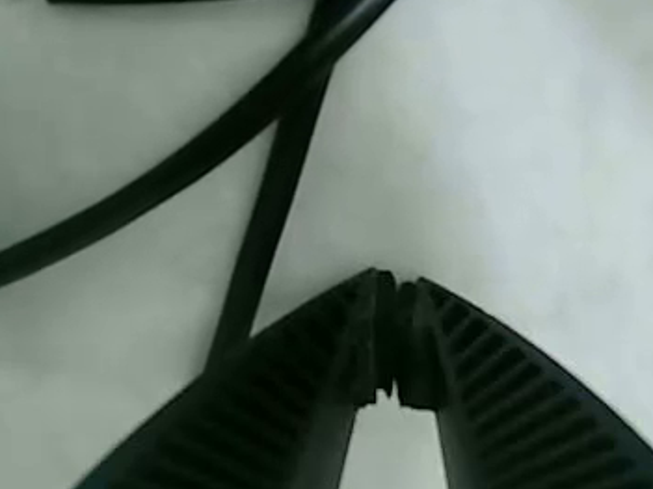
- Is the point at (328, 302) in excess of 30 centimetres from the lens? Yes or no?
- no
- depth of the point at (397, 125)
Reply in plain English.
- The camera sees the point at (397, 125) at a depth of 12.1 centimetres.
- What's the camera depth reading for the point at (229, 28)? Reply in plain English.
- Relative to the camera, the point at (229, 28) sits at a depth of 11.8 centimetres.
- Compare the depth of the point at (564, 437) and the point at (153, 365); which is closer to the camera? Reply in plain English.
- Depth-wise, of the point at (564, 437) and the point at (153, 365), the nearer is the point at (564, 437).
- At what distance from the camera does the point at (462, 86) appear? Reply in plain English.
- The point at (462, 86) appears at a camera distance of 11.7 centimetres.
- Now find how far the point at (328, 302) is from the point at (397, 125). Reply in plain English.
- A straight line from the point at (397, 125) to the point at (328, 302) would be 2.7 centimetres long.
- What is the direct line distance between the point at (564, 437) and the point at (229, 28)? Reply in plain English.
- A straight line from the point at (564, 437) to the point at (229, 28) would be 7.0 centimetres long.
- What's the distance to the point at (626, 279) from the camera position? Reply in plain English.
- The range from the camera to the point at (626, 279) is 12.7 centimetres.
